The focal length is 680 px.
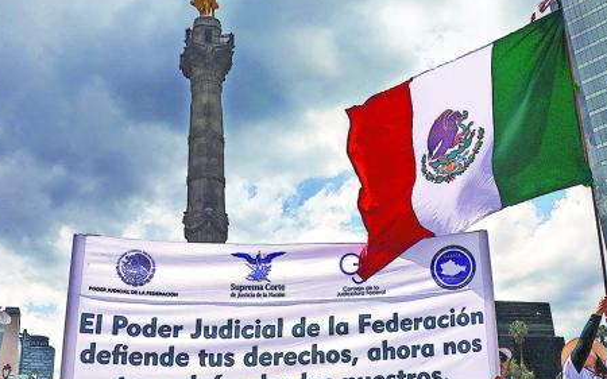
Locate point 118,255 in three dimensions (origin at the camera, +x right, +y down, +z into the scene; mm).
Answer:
(-1461, 522, 5347)

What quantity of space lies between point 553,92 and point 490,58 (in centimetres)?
70

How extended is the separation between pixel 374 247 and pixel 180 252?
1629 mm

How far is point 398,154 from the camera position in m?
6.60

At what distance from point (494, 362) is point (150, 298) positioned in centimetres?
263

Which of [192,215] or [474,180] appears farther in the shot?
[192,215]

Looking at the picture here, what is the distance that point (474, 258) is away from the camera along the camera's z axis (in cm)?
530

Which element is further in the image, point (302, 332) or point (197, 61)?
point (197, 61)

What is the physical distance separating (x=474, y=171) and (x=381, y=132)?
1.19m

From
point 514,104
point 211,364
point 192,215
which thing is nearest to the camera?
point 211,364

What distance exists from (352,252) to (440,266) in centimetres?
74

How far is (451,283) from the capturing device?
527 centimetres

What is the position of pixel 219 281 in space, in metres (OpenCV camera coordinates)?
(-0.68, 0.74, 5.44)

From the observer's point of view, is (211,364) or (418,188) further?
(418,188)

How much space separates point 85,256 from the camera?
524 centimetres

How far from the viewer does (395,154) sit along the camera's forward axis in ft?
21.7

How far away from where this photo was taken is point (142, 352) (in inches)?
199

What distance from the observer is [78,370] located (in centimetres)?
478

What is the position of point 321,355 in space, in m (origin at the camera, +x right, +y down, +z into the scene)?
(0.14, 1.28, 5.19)

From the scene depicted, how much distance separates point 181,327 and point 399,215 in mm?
2192

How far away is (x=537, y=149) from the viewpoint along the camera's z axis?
5.80 meters

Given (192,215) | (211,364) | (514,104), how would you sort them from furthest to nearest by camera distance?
(192,215)
(514,104)
(211,364)

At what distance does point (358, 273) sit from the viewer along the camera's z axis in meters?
5.59
